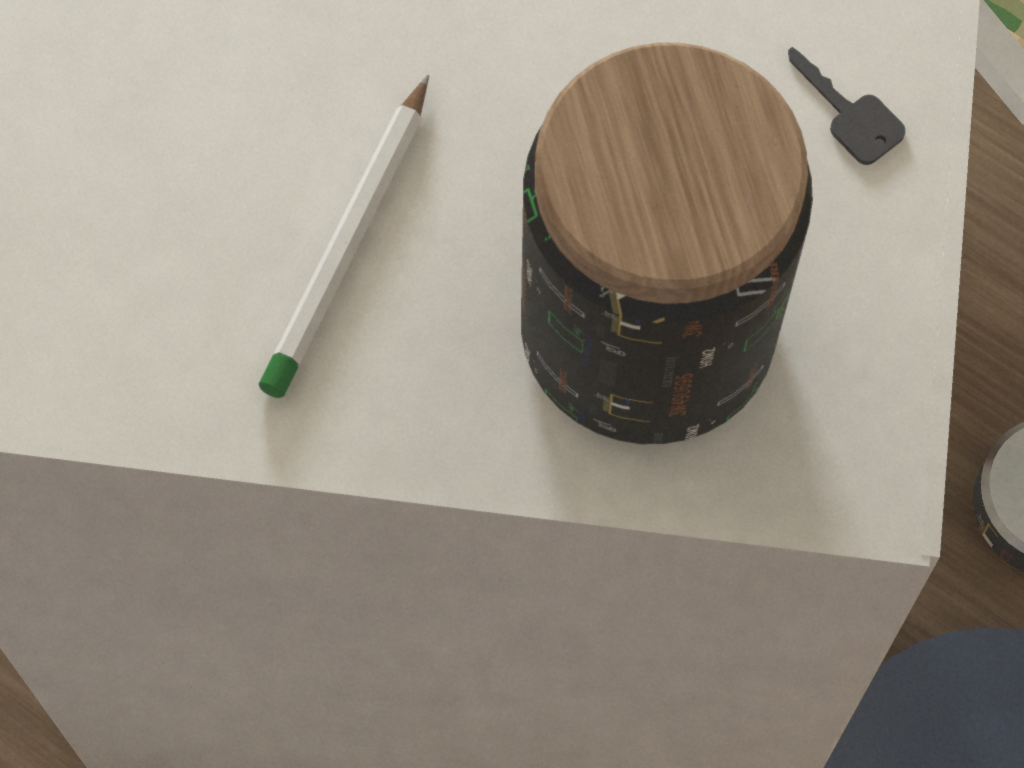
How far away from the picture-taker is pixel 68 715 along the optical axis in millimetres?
1241

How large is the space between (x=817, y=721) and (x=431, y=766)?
252mm

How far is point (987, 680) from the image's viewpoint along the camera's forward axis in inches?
54.09

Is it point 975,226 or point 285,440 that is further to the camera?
point 975,226

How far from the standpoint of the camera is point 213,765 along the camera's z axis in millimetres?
1310

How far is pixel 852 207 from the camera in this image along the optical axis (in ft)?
2.927

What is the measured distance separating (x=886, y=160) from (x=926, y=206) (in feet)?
0.073

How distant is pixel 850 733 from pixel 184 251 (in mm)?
604

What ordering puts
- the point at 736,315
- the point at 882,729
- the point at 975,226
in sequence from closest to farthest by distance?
1. the point at 736,315
2. the point at 882,729
3. the point at 975,226

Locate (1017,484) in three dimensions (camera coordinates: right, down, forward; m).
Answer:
(0.276, 0.055, 1.387)

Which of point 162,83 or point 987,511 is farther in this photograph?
point 987,511

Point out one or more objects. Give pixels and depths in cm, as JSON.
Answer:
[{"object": "pencil", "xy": [343, 245], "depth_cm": 87.6}, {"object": "jar", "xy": [661, 240], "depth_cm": 74.1}]

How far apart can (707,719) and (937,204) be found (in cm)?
28.8

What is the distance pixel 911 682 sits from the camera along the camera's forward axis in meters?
1.370

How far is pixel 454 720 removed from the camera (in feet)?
3.757

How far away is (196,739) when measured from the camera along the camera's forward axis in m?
1.255

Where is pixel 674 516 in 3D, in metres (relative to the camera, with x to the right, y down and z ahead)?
(0.054, 0.044, 0.852)

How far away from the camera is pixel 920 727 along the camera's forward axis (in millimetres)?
1369
